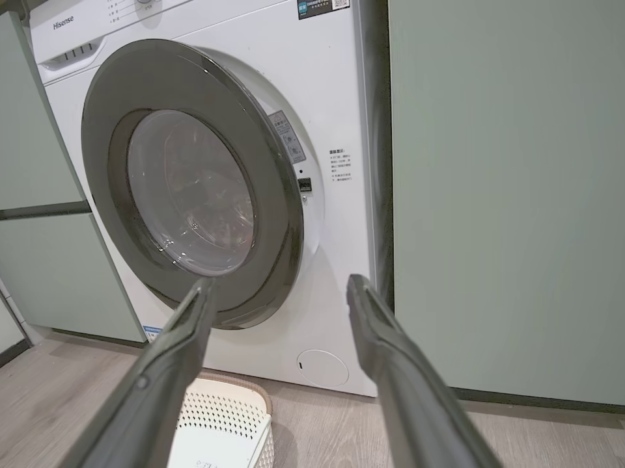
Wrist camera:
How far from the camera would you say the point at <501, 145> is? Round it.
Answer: 43 centimeters
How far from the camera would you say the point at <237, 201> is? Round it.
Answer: 57 centimeters
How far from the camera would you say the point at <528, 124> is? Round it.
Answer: 41 centimeters
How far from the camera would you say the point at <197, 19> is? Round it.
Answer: 44 centimeters
